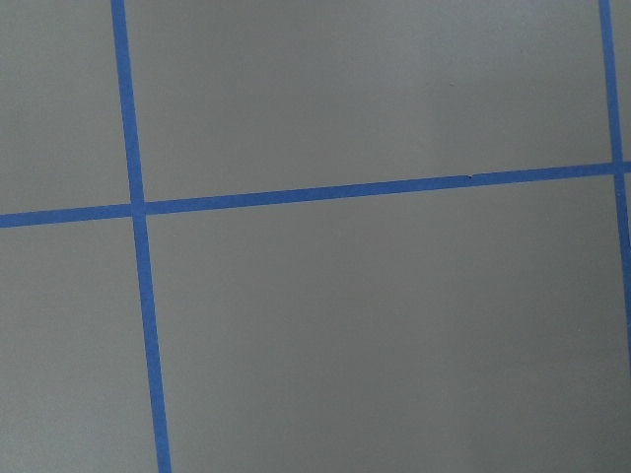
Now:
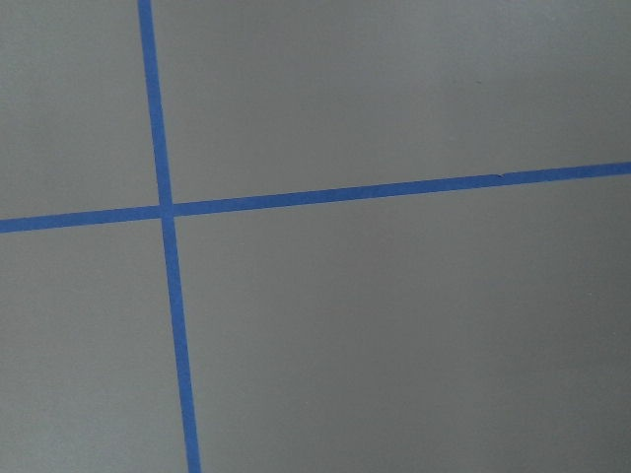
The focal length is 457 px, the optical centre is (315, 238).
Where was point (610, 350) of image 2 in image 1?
[576, 348]
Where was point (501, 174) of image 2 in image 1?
[471, 176]
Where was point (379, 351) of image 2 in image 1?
[350, 349]
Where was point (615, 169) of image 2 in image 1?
[581, 172]
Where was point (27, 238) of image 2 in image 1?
out of view
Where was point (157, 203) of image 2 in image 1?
[128, 201]
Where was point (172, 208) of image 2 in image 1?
[143, 206]
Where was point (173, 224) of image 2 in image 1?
[144, 222]
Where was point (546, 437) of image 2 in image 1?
[514, 433]
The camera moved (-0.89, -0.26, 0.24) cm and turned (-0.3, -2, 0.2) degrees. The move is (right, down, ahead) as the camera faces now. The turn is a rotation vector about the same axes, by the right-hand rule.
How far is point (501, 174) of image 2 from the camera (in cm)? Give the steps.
Same point in image 1: (471, 176)
Lens distortion: small
Without the rotation = (471, 176) rotated by (0.3, 2, -0.2) degrees = (489, 172)
Disparity in x = 489 - 501 = -12 px
Pixels from centre = 489 - 315 = 174 px
Depth = (focal length × move right - pixels from centre × move ahead) / disparity = (457 × (-0.89) - 174 × 0.24) / (-12) = (-406.73 - 41.76) / (-12) = -448.49 / (-12) = 37.4 cm
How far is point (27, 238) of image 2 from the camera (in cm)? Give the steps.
Same point in image 1: out of view, so can't triangulate
Depth by eye ≈ 34.7 cm
